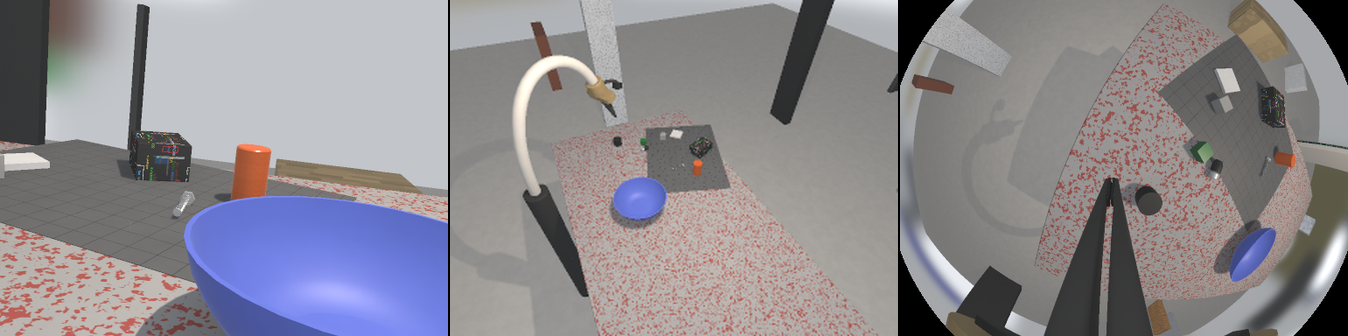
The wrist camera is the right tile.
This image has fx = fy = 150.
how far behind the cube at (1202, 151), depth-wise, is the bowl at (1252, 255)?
Close to 8.6 cm.
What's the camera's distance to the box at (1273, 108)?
Around 19.0 cm.
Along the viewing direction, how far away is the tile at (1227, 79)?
I'd say 20.2 cm.
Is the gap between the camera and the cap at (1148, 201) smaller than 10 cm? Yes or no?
No.
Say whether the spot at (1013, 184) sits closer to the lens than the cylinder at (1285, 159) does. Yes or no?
No.
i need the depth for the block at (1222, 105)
I'd estimate 19.3 cm.
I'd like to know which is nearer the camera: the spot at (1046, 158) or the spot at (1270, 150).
The spot at (1270, 150) is closest.
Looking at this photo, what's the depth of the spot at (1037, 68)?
I'd estimate 91.2 cm.
